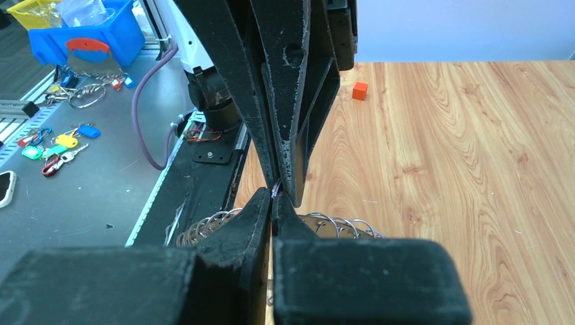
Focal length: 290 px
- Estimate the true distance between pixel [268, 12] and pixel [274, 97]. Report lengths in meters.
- About 0.033 meters, straight-line.
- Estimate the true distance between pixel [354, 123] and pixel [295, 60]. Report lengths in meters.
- About 0.466 meters, straight-line.
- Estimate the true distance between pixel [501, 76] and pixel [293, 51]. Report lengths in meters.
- About 0.693 meters, straight-line.
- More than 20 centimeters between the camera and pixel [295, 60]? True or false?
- false
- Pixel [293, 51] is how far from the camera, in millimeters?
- Maybe 110 millimeters.
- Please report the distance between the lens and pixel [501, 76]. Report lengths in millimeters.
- It's roughly 612 millimeters from the lens.
